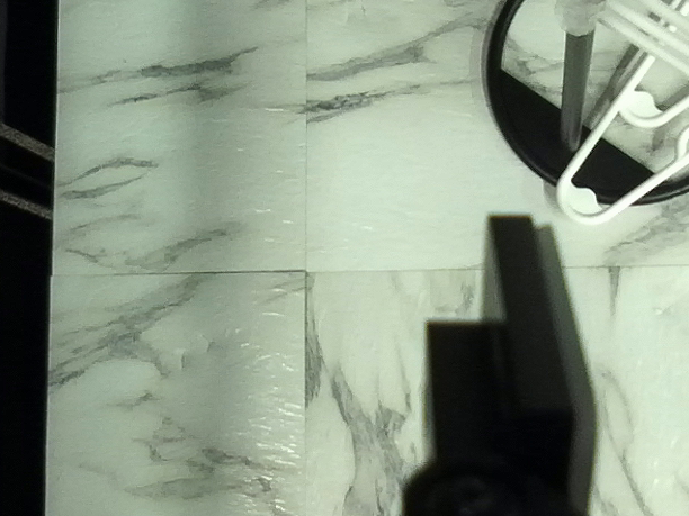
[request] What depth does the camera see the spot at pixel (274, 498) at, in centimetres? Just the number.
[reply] 71
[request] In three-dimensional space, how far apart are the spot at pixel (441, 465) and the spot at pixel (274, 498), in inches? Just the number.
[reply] 24
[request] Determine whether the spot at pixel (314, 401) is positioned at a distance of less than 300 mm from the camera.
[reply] No
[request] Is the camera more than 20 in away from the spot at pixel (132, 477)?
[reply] Yes
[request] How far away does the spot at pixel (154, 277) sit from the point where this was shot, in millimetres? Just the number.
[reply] 737
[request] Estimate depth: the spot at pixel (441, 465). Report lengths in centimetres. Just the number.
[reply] 11
